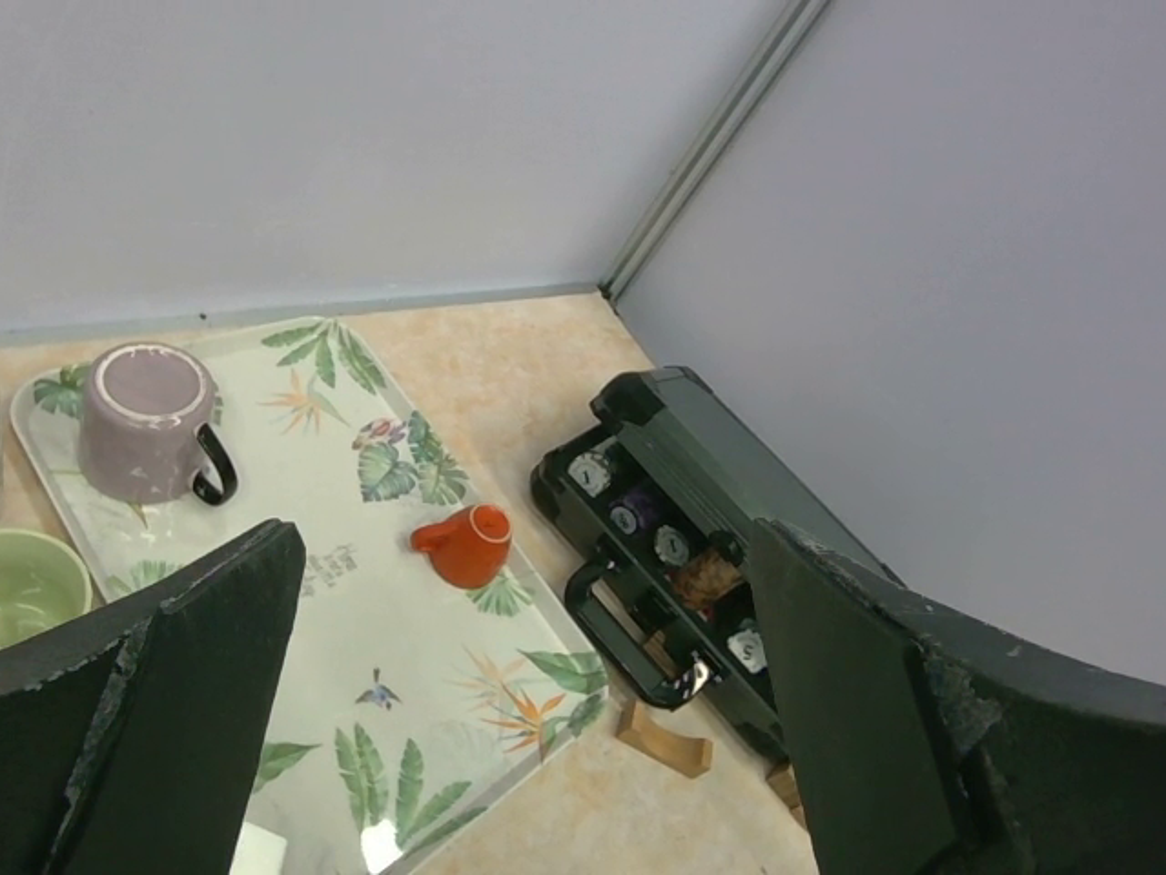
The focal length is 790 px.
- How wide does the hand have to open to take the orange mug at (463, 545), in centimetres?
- Just about 6.9 cm.
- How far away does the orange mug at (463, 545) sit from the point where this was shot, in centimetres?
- 63.0 cm from the camera.
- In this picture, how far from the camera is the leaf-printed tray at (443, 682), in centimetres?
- Its depth is about 59.4 cm.
